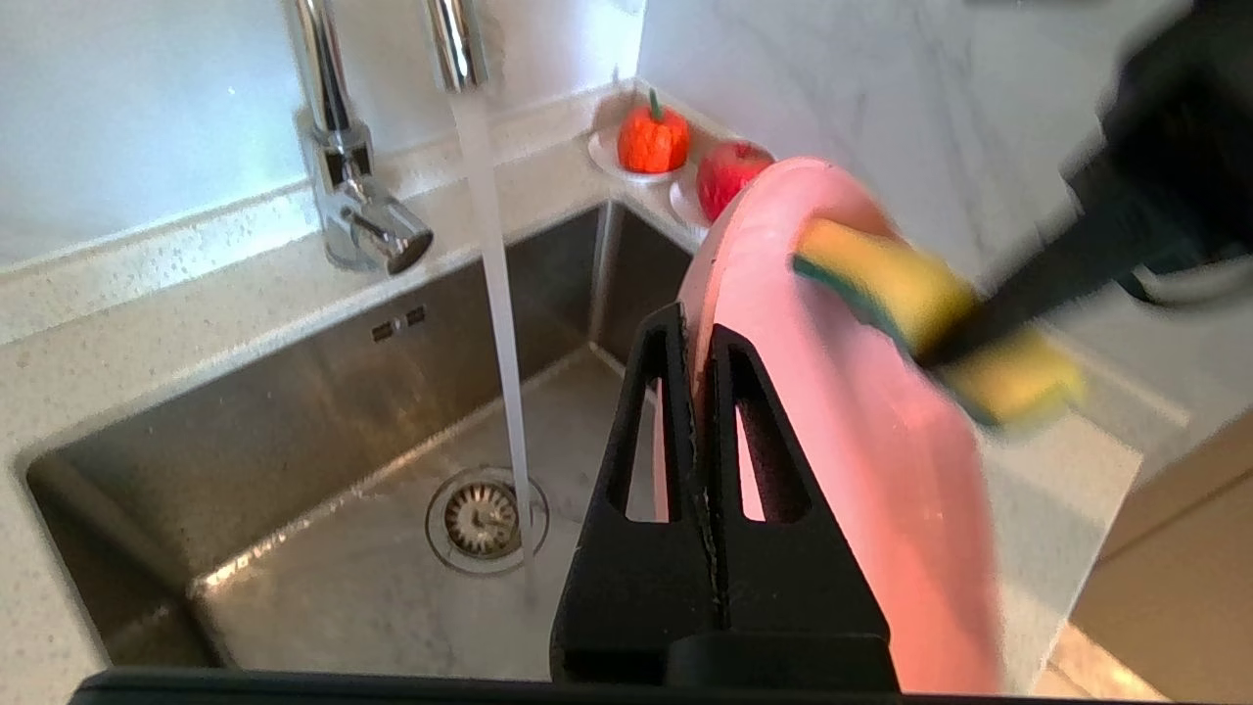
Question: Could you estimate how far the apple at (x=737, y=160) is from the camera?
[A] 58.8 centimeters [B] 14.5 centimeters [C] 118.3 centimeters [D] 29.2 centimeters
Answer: A

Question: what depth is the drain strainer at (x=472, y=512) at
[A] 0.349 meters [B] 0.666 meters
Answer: B

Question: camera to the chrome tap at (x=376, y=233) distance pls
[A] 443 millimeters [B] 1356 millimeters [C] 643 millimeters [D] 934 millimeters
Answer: A

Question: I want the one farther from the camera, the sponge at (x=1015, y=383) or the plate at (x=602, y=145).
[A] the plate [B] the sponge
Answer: A

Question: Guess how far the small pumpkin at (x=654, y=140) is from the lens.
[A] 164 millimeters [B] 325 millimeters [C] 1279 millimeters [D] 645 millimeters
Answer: D

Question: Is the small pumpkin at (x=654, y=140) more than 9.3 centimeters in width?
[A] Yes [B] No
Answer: B

